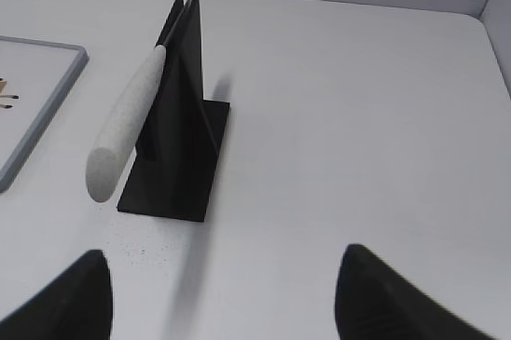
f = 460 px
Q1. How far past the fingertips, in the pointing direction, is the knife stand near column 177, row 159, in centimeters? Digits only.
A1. 27.8

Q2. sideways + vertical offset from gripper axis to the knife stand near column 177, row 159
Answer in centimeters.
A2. left 3.8, down 7.0

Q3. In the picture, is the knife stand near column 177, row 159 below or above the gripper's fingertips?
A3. above

